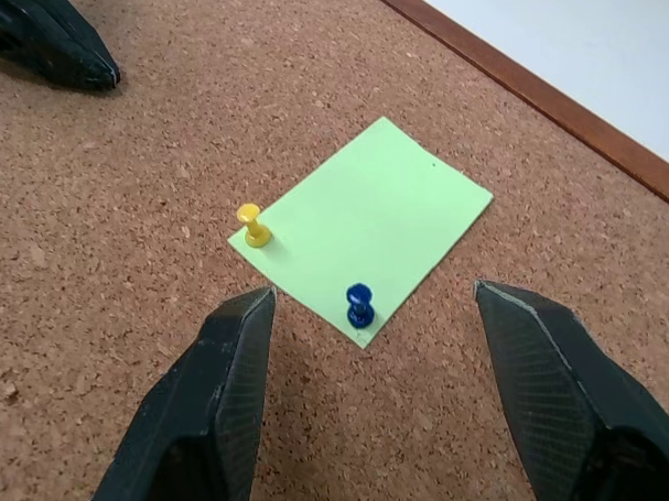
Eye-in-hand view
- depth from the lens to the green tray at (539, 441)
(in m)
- This image doesn't seem to have a green tray in it.
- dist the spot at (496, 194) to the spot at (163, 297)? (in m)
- That's roughly 0.112 metres.
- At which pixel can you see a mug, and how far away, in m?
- The camera can't see the mug from here.
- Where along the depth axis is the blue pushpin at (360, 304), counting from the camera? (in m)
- It's about 0.108 metres away.
